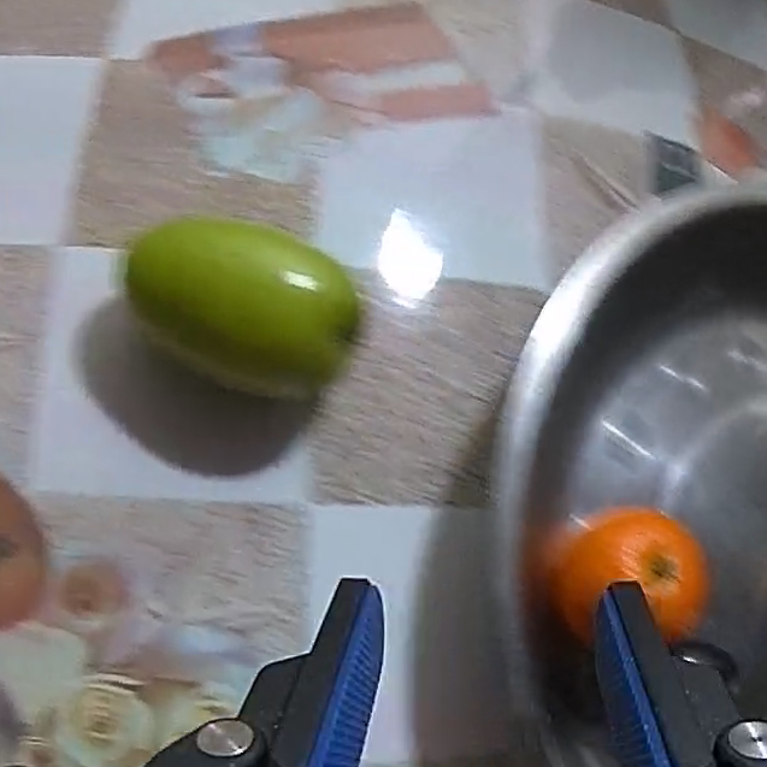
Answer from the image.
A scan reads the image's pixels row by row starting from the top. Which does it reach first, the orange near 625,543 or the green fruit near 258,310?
The green fruit
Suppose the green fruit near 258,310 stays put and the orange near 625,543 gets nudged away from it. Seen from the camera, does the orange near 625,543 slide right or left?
Right
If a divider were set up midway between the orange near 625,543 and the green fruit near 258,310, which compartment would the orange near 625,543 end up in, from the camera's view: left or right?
Right
